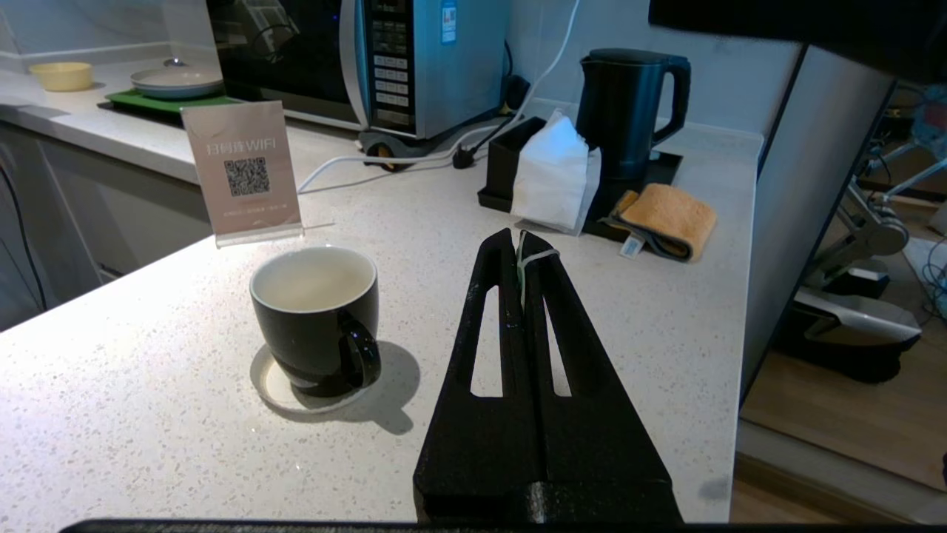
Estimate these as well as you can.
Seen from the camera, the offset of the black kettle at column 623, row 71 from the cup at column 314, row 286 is 34.4 cm to the right, 30.2 cm up and 29.9 cm forward.
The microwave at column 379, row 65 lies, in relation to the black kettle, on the left side of it in the image.
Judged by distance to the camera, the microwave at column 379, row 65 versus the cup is farther.
